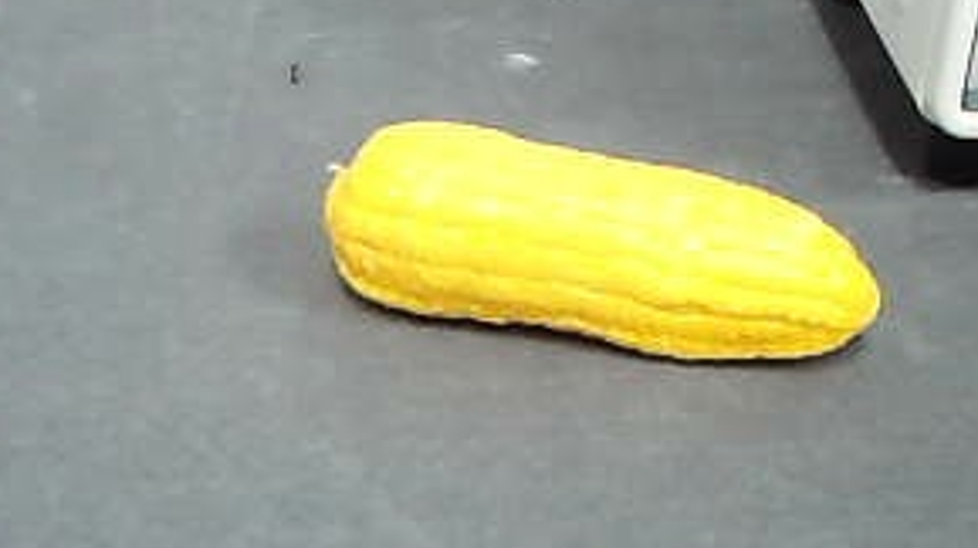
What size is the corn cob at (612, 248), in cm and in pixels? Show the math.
Physical span ~ 13.7 cm
Opposite edges: (323, 200), (883, 294)
Span in pixels = sqrt((883 - 323)**2 + (294 - 200)**2) = 568 px
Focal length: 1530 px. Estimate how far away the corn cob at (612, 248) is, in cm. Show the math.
Distance = focal length * physical span / span in pixels = 1530 * 13.7 / 568 = 36.9 cm
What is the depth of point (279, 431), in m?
0.34
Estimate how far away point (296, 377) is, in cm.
36.1
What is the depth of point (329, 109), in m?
0.48
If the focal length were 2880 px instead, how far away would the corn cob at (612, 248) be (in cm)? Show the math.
Distance = focal length * physical span / span in pixels = 2880 * 13.7 / 568 = 69.5 cm
